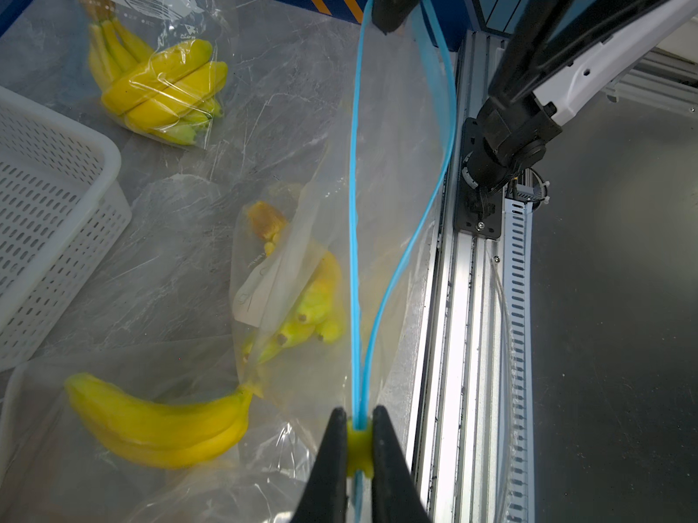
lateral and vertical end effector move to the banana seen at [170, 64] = Left by 0.233 metres, then up by 0.123 metres.
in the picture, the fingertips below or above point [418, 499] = Above.
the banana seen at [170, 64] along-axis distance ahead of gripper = 0.358 metres.
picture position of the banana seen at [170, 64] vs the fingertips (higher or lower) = Higher.
